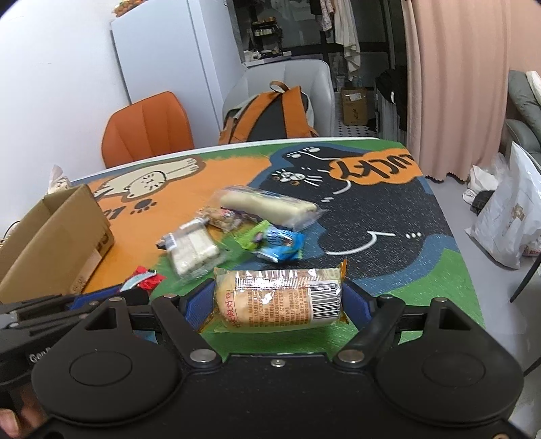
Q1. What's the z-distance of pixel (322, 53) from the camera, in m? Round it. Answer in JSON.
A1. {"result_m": 2.59}

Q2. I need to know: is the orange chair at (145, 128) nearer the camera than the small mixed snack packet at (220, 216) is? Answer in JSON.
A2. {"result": false}

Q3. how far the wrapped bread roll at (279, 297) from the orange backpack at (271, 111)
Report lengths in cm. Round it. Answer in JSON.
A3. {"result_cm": 77}

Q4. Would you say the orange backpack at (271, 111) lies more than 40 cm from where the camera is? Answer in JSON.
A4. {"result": true}

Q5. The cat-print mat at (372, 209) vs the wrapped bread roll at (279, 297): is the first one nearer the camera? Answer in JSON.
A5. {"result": false}

